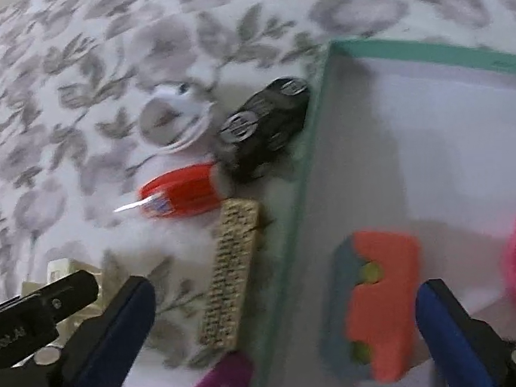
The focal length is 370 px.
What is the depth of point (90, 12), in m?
0.349
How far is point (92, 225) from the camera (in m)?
0.232
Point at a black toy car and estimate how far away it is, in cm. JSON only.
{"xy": [266, 124], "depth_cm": 20.1}
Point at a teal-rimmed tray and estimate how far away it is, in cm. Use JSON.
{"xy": [485, 58], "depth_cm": 18.7}
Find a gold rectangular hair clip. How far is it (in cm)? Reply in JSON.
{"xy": [228, 273], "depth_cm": 18.3}
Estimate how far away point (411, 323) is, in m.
0.148
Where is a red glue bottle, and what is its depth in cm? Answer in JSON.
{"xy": [182, 197], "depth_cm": 20.1}
